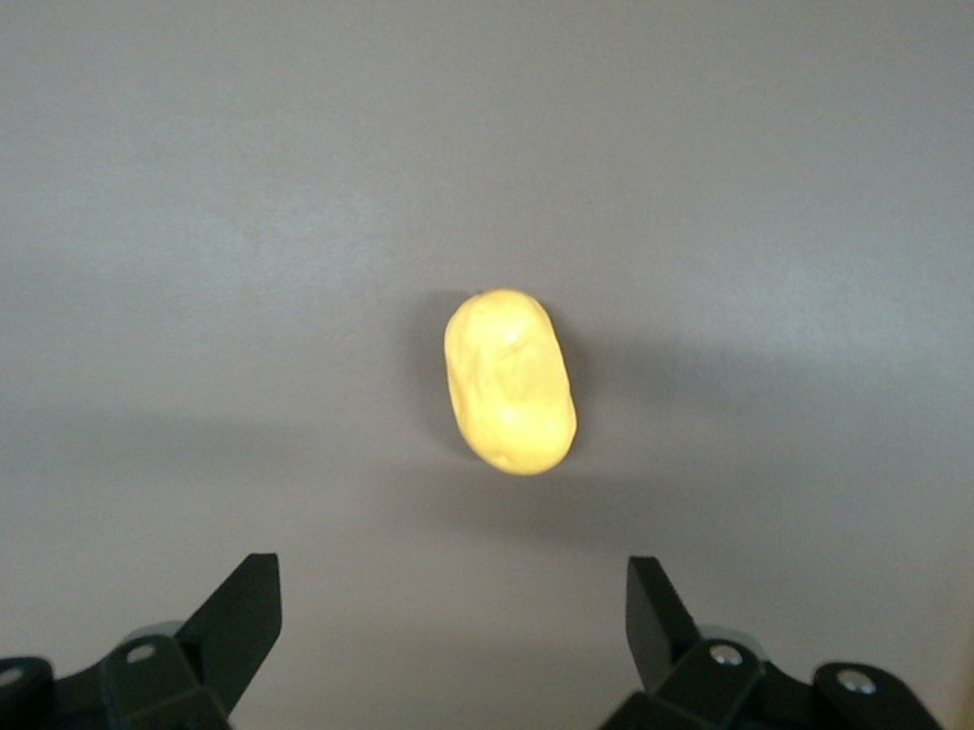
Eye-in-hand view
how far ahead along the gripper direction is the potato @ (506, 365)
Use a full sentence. The along-axis distance from the fingertips to the potato @ (506, 365) works out to 10.0 centimeters.
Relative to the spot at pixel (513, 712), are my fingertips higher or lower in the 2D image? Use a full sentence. In the 2D image, the fingertips appear higher than the spot at pixel (513, 712).
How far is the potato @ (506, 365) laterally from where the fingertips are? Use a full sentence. The lateral move that lines the hand up with the potato @ (506, 365) is 1.6 centimeters right.
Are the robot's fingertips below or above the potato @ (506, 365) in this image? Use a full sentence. In the image, the robot's fingertips are below the potato @ (506, 365).
